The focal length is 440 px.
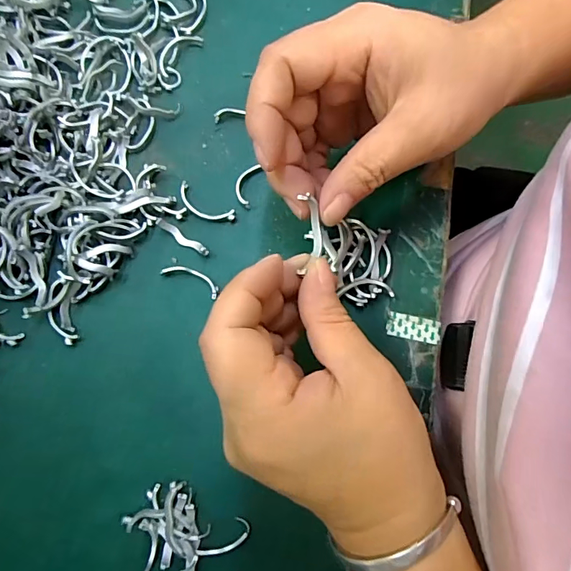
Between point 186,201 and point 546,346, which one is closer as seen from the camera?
point 546,346

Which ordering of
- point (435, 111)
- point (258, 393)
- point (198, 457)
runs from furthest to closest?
point (198, 457) > point (435, 111) > point (258, 393)

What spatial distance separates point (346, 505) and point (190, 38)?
268 millimetres

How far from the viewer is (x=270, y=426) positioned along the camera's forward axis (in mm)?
142

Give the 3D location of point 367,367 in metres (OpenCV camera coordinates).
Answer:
(0.030, 0.030, 0.164)

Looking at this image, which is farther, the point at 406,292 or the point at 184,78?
the point at 184,78

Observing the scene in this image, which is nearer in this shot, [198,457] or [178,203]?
[198,457]

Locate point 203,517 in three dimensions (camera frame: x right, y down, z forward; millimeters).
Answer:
(-39, 110, 209)

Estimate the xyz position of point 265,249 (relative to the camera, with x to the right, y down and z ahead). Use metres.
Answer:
(-0.011, -0.020, 0.246)

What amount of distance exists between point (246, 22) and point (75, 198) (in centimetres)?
15.6

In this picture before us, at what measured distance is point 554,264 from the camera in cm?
16.9

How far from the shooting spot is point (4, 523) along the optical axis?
212 mm

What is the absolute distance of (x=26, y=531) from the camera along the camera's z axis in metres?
0.211

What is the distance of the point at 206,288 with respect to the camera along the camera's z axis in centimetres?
23.7

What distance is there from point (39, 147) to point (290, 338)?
0.604ft

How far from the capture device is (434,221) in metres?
0.248

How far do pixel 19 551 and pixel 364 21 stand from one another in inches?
10.93

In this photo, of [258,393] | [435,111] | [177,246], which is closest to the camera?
[258,393]

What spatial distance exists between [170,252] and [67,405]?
0.310 ft

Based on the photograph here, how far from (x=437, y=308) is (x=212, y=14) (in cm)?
22.7

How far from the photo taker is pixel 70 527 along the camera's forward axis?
21.1 cm

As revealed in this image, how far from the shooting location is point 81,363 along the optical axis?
230mm

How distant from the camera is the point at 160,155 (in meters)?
0.256
